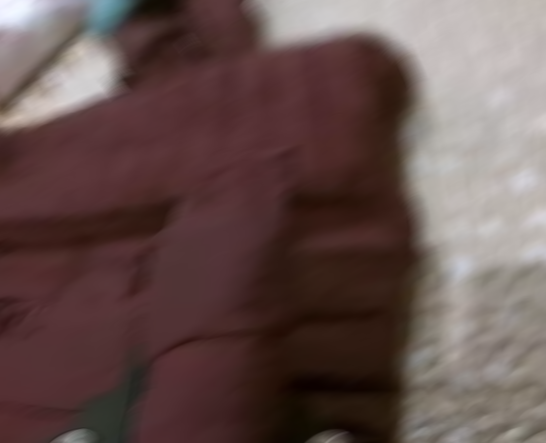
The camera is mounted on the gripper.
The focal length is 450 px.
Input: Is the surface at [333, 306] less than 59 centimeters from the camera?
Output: Yes.
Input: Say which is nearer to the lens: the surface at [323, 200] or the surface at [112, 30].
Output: The surface at [323, 200].
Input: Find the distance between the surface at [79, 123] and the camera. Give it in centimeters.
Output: Approx. 43.5 centimeters.
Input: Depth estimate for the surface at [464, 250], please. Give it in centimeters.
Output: Approx. 26.5 centimeters.
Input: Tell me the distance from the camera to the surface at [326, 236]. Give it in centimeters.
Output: Approx. 27.4 centimeters.
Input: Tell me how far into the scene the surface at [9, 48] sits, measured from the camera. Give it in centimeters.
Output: Approx. 76.9 centimeters.
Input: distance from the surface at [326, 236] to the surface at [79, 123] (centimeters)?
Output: Approx. 30.7 centimeters.
